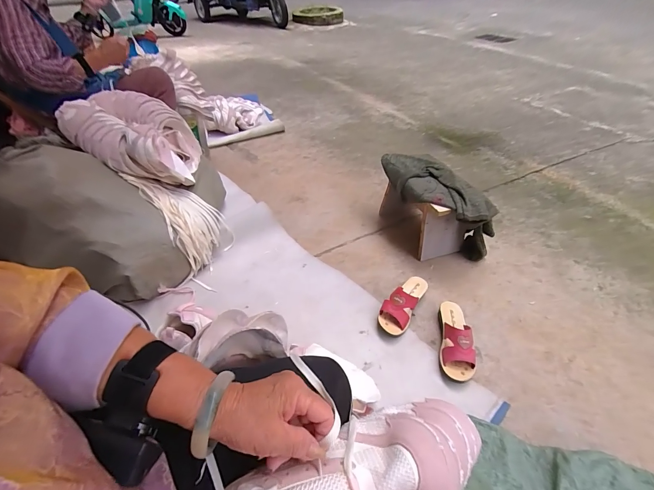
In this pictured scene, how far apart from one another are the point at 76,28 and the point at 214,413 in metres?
1.660

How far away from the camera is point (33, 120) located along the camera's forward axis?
1.039m

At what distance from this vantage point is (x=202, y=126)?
1455mm

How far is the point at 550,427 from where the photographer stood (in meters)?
0.689

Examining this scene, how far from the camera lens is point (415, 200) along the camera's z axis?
95.4 centimetres

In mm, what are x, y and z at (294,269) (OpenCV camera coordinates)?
(-108, 81, 1028)

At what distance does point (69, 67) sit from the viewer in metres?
0.949

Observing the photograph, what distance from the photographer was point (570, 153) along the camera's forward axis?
166.4cm

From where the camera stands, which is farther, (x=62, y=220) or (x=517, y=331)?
(x=517, y=331)

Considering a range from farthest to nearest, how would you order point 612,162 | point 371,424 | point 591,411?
1. point 612,162
2. point 591,411
3. point 371,424

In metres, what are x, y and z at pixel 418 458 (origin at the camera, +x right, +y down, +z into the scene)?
(0.084, 0.195, 0.281)

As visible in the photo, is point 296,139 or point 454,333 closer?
point 454,333

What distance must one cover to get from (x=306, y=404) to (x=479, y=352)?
714 millimetres

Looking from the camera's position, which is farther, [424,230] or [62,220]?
[424,230]

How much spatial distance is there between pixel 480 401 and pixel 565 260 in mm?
670

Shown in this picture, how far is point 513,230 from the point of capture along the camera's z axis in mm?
1187

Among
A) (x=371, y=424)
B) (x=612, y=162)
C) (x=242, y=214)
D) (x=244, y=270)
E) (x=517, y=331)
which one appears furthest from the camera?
(x=612, y=162)

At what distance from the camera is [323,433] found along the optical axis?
0.897 feet

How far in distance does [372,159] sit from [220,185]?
75.0 centimetres

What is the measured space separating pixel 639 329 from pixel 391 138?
1344 mm

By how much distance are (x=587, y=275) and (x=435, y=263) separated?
0.491 m

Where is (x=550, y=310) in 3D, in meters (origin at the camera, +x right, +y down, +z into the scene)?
(0.661, 0.195, 0.908)

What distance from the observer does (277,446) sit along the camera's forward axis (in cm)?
24.6
